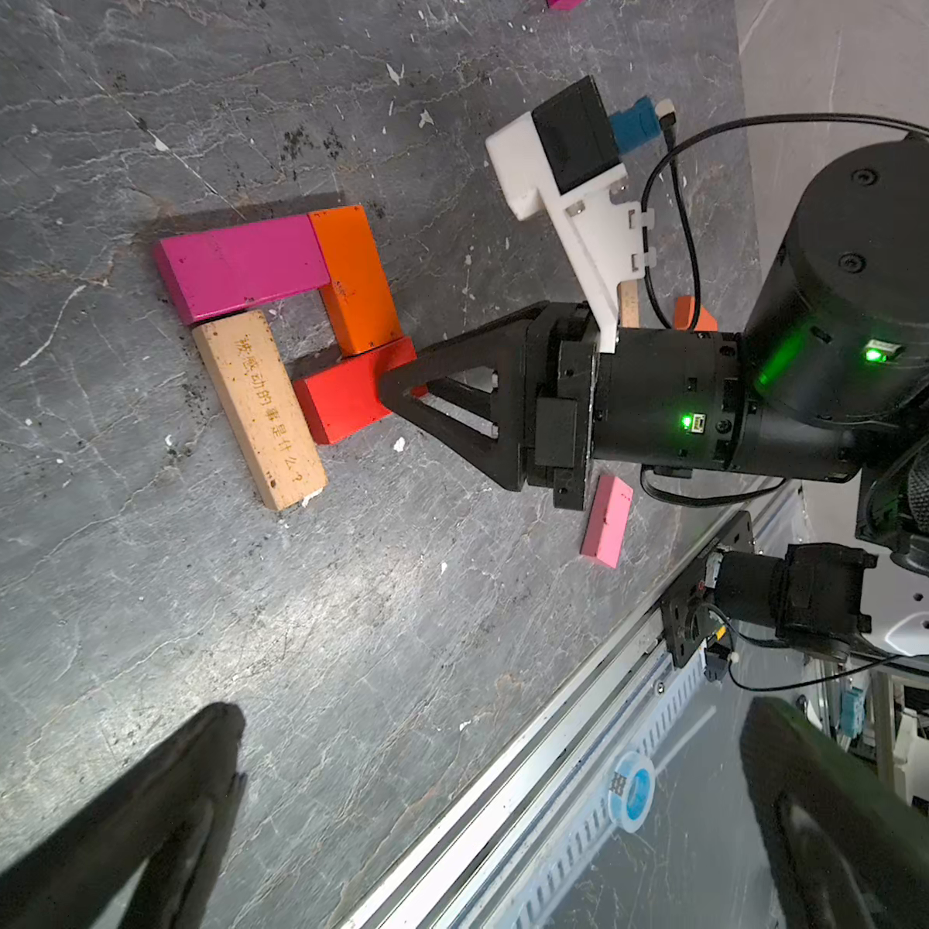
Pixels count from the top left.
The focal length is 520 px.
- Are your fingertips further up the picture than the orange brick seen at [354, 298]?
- no
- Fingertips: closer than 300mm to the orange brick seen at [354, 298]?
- yes
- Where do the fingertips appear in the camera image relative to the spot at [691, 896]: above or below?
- above
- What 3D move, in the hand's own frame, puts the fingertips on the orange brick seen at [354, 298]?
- 64mm to the left, 36mm up and 181mm forward
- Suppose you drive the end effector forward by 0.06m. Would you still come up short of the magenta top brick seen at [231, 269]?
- yes
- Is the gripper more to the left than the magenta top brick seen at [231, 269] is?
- no
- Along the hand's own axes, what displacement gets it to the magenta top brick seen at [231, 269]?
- 103mm to the left, 54mm up and 148mm forward
